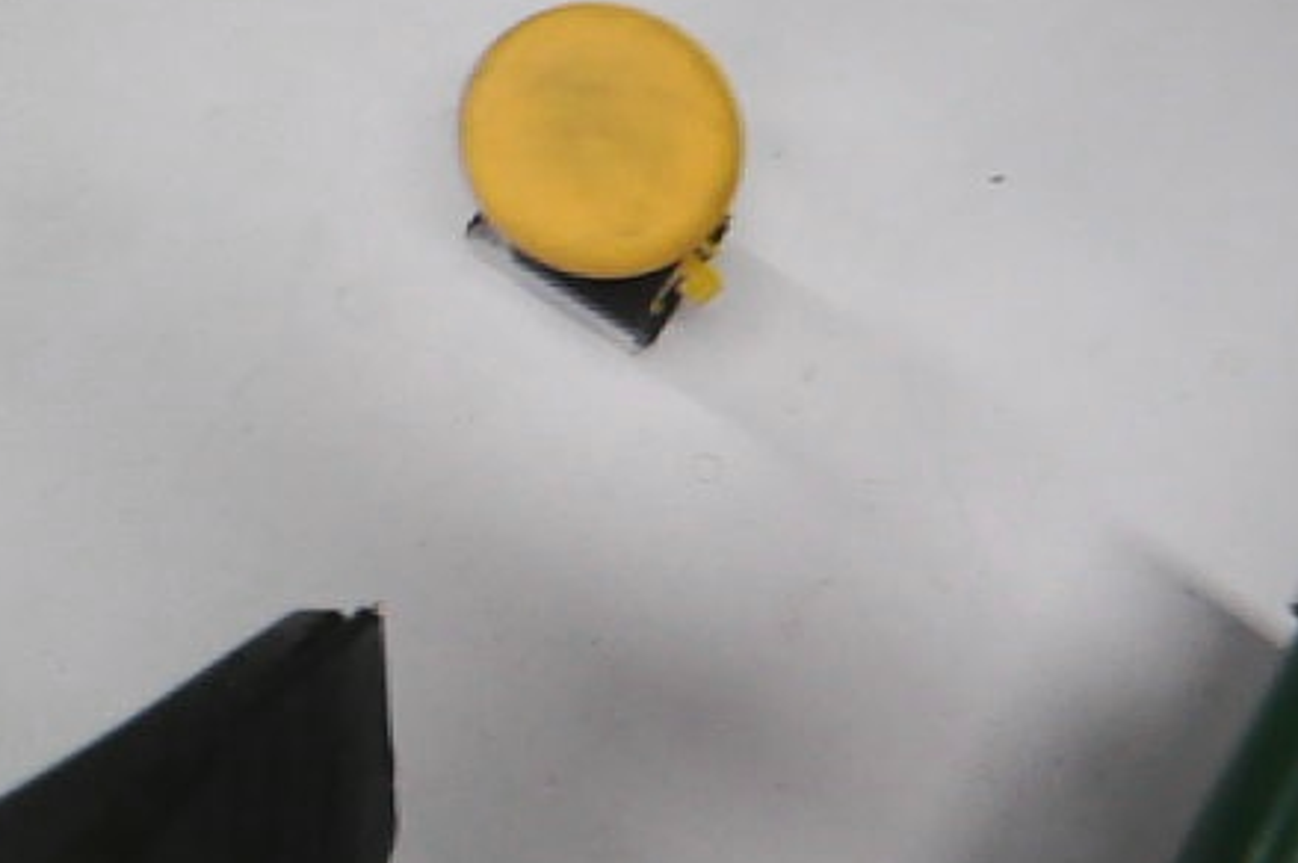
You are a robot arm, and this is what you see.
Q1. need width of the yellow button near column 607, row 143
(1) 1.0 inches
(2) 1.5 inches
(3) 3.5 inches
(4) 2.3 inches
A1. (2) 1.5 inches

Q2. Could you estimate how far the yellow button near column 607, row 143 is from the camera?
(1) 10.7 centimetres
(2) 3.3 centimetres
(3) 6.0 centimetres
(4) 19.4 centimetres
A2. (4) 19.4 centimetres

